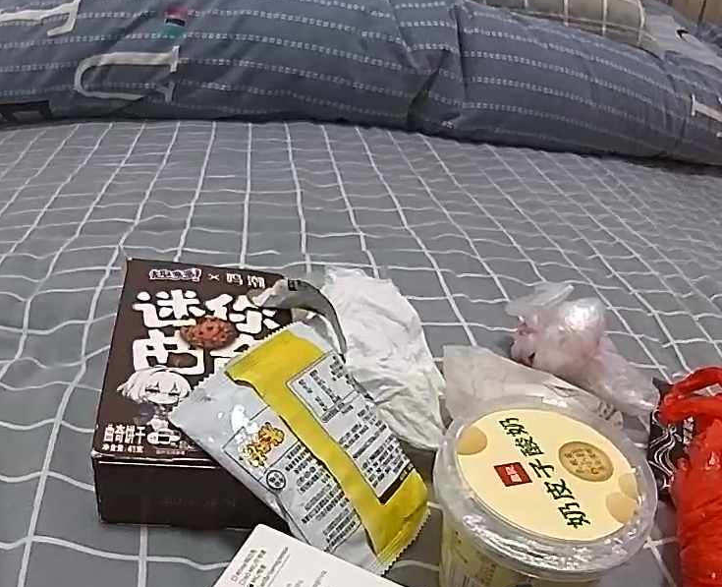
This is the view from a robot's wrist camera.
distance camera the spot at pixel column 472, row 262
50.5 cm
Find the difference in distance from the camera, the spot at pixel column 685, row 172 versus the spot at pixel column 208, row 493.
80.5 cm
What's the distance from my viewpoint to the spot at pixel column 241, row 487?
22.9 cm
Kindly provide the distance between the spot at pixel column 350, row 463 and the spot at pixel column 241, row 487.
4.6 cm
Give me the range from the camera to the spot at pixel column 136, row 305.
29.2 cm
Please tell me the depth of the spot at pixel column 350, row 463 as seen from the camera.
24.0 cm
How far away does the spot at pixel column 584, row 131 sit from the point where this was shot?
90.9 cm
